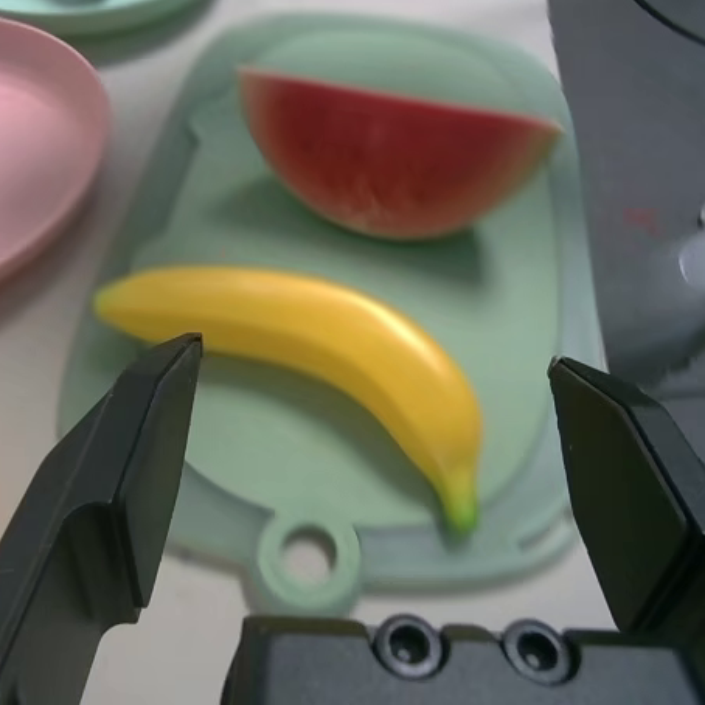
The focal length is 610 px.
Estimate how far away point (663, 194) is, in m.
1.430
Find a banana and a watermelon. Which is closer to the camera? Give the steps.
Banana: at (319, 328), depth ≈ 23.7 cm
Watermelon: at (388, 165), depth ≈ 27.0 cm
Depths: 23.7 < 27.0
Closer: banana
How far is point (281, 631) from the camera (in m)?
0.061
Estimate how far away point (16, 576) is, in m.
0.068
